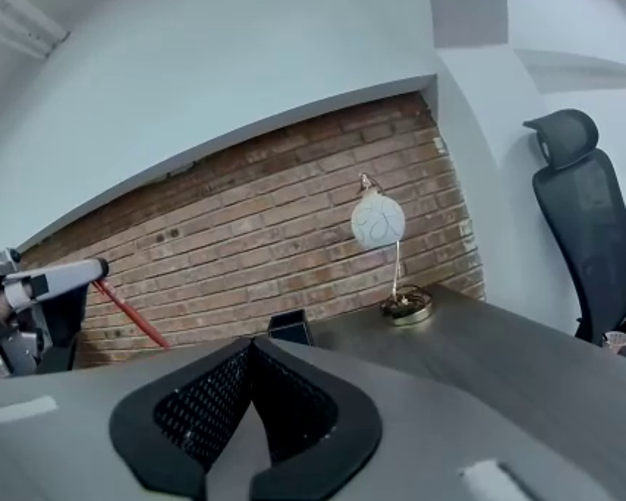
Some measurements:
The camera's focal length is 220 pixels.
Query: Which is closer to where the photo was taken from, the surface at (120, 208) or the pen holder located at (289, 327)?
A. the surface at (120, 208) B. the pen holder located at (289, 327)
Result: B.
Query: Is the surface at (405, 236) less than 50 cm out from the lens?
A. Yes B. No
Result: B.
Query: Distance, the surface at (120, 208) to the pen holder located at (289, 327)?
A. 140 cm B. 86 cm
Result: B.
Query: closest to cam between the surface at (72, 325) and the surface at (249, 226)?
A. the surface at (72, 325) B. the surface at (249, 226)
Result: A.
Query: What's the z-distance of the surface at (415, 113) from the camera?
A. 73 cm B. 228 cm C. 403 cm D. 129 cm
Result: A.
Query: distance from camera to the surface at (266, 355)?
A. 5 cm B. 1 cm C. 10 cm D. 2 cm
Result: C.
